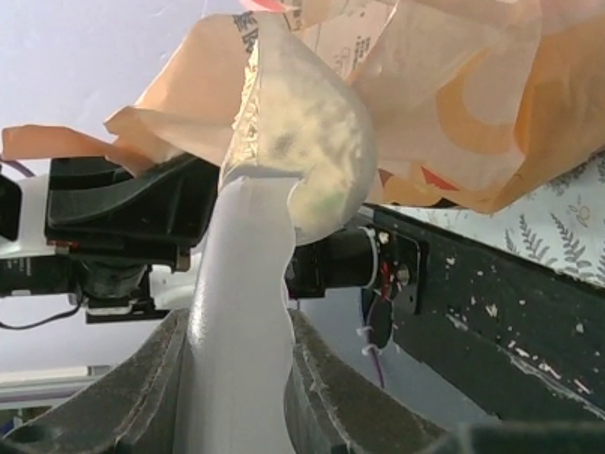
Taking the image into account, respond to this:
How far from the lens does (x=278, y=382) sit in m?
0.115

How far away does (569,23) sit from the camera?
259 millimetres

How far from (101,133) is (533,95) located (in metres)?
0.697

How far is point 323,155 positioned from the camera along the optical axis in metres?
0.167

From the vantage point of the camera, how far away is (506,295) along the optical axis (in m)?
0.428

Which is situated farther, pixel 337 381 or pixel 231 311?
pixel 231 311

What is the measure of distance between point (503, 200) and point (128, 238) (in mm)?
222

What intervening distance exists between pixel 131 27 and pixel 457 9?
702mm

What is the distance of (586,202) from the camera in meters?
0.351

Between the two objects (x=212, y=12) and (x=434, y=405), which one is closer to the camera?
(x=434, y=405)

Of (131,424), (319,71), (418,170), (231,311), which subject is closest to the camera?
(131,424)

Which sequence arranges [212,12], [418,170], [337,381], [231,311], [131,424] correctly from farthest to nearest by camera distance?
[212,12] → [418,170] → [231,311] → [337,381] → [131,424]

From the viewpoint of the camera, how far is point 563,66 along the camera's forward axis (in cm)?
26.4

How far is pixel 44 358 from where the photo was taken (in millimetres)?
866

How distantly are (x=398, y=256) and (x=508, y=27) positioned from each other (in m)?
0.368

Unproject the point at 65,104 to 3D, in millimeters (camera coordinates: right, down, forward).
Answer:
(-337, -174, 814)

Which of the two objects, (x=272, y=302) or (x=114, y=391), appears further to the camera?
(x=272, y=302)

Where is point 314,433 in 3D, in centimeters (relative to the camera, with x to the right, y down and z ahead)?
(0.2, 2.8, 8.0)

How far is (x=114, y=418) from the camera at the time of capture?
0.255ft

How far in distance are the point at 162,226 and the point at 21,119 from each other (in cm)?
55.0

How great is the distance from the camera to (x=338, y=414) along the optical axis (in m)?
0.083

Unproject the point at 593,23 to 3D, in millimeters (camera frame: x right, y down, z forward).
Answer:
(121, -85, 260)

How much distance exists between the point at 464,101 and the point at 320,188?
10.6 centimetres
